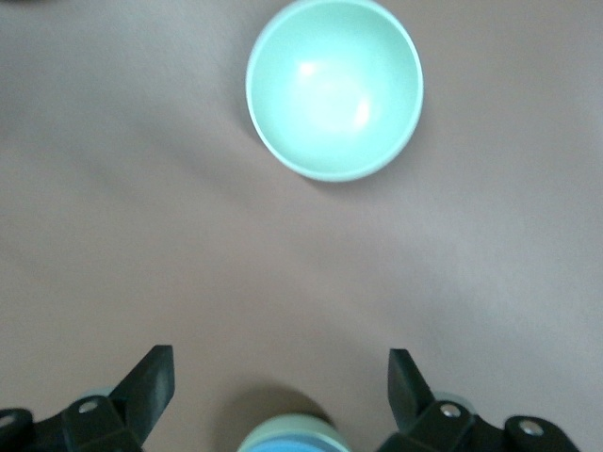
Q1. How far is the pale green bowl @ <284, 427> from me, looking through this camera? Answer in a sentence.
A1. Its depth is about 36.2 cm.

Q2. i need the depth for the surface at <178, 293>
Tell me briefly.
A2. 36.7 cm, roughly.

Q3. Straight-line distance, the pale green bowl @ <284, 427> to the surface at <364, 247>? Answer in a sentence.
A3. That's roughly 19.6 cm.

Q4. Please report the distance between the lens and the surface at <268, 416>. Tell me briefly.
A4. Depth: 39.3 cm.

